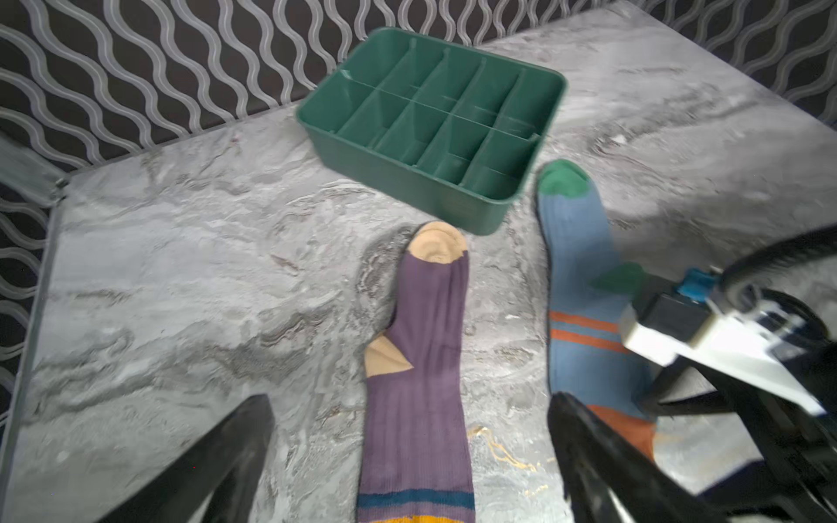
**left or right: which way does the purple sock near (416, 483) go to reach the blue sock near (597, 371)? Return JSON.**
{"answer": "right"}

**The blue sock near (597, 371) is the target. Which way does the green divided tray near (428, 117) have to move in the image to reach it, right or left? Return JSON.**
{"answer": "right"}

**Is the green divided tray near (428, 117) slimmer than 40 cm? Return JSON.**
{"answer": true}

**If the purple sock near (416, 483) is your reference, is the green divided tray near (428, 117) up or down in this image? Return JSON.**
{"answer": "up"}

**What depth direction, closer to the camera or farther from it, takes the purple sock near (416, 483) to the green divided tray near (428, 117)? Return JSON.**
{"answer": "farther"}

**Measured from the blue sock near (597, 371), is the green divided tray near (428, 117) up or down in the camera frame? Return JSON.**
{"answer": "up"}

